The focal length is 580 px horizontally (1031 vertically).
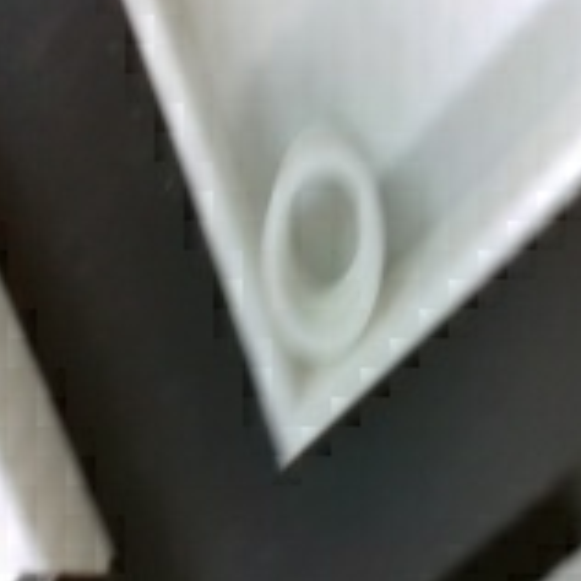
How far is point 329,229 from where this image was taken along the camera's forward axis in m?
0.175

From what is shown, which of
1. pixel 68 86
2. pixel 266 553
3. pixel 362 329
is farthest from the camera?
pixel 266 553

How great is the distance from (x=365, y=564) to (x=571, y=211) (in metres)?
0.095

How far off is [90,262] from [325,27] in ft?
0.275

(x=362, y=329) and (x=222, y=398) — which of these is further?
(x=222, y=398)

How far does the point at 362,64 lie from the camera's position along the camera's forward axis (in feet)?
0.554

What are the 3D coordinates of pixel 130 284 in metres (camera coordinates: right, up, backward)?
(-0.050, 0.001, -0.188)

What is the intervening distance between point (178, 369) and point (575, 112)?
129 mm

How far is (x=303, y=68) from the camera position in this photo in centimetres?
17.0

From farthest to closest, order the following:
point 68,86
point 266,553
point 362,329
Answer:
point 266,553, point 68,86, point 362,329

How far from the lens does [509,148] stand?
0.168m

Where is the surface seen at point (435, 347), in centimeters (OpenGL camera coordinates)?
(4.7, -1.0, -18.6)

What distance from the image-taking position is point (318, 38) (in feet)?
0.553

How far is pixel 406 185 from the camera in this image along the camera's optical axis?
0.567 ft

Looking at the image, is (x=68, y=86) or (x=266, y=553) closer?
(x=68, y=86)

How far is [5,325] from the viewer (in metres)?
0.186

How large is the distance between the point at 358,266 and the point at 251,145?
0.124 ft

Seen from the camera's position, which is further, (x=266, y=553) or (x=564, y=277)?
(x=266, y=553)

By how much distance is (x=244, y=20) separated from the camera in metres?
0.169

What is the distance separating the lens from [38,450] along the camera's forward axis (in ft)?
0.606

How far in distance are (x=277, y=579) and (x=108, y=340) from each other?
0.073 m

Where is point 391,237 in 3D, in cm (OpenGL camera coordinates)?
(3.1, 0.9, -17.5)

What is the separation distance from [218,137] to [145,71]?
0.089 feet
